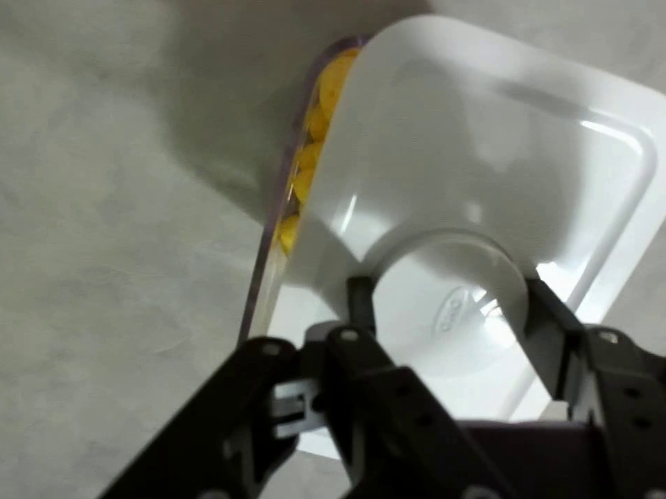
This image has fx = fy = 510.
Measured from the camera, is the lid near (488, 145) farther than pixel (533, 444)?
Yep

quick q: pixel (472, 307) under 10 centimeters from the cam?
Nope

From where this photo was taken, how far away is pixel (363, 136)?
Pixel (363, 136) sits about 15.5 centimeters away.

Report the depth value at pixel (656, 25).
Its depth is about 29.7 centimeters.

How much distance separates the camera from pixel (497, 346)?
That's 17.0 centimeters.

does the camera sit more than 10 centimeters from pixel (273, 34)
Yep

